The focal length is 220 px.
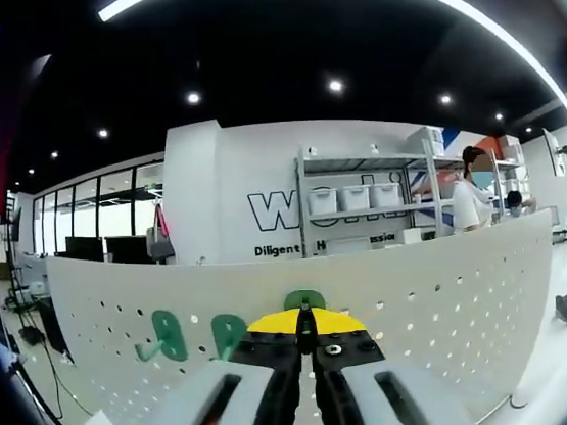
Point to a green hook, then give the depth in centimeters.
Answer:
(304, 299), 12.2 centimeters

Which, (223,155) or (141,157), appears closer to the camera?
(223,155)

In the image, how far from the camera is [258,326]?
3.36 inches

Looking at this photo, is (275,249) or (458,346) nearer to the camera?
(458,346)

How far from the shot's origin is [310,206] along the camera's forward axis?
2.051m

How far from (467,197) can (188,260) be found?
268.1cm

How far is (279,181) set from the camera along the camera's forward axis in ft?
8.678

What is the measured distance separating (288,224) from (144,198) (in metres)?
2.474

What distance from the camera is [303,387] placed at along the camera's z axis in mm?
123

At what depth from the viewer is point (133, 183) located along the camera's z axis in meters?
3.124

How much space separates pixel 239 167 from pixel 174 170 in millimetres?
843

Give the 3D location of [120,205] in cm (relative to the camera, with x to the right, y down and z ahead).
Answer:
(-295.5, -10.0, 307.2)

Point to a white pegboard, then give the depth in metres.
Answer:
[450,284], 0.126 metres

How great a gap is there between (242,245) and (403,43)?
310.8cm

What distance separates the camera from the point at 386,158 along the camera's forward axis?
215.5cm

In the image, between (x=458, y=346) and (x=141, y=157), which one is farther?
(x=141, y=157)

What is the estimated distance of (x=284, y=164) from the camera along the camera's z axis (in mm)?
2665

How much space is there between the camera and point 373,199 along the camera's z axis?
204.5cm

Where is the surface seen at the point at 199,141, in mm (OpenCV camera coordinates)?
(-1047, -863, 2432)
